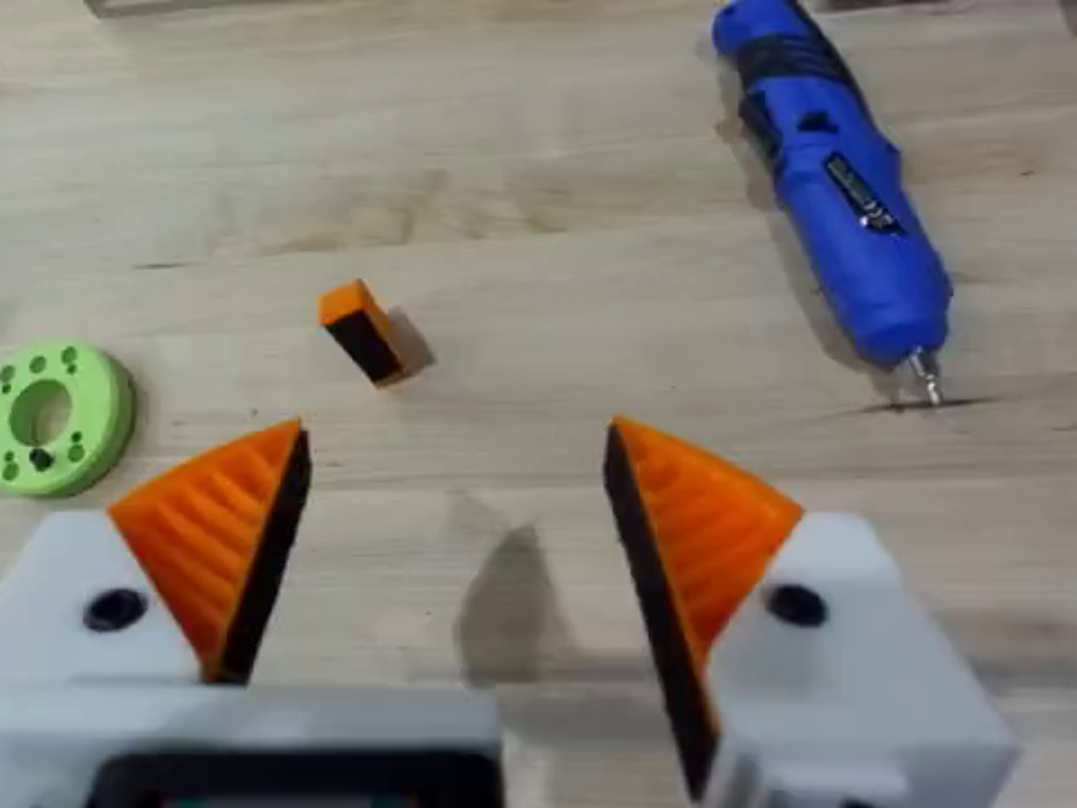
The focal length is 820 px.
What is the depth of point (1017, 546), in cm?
34.8
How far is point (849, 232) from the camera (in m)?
0.363
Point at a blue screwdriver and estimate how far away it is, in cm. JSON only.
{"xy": [833, 180], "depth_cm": 37.2}
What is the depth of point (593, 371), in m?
0.409
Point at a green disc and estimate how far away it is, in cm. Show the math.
Position in the image: (50, 416)
Edge pixels: (52, 342), (52, 497)
Apparent size = 497 - 342 = 155 px
Physical size ≈ 8.7 cm
Distance from the camera = focal length · physical size / apparent size = 820 · 8.7 / 155 = 46.0 cm
